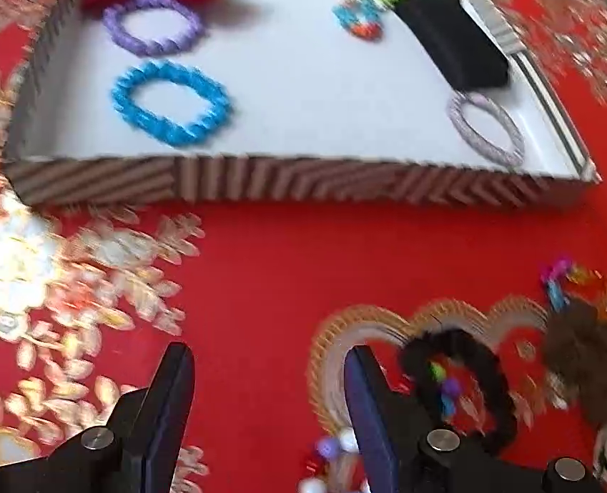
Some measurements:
What is the distance between the camera and the spot at (339, 29)?
Roughly 0.291 m from the viewpoint.
The spot at (490, 92) or the spot at (285, 363), which one's closer?
Pretty sure it's the spot at (285, 363).
The spot at (377, 462) is less than 0.04 m from camera, true?
nope
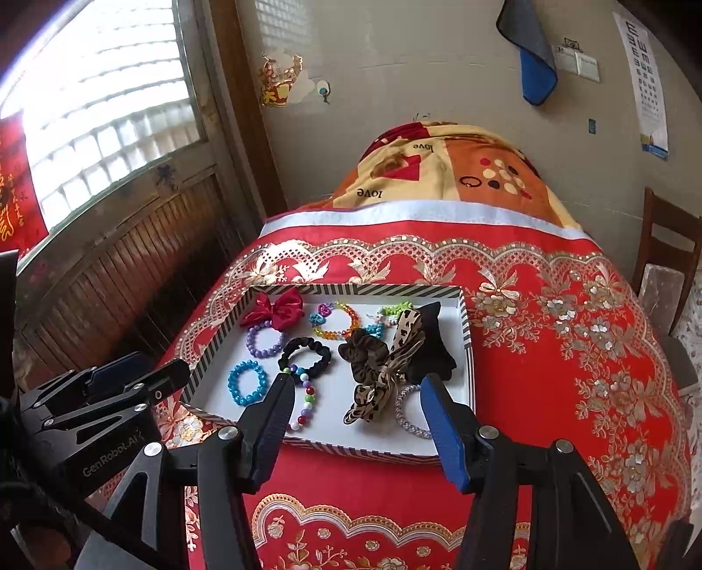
What is the distance between the camera and the spot at (342, 403)?
Roughly 0.284 m from the viewpoint.
The spot at (395, 323) or the spot at (304, 93), which one's closer?
Pretty sure it's the spot at (395, 323).
The spot at (275, 196) is less than 0.64 m from camera, true?
nope
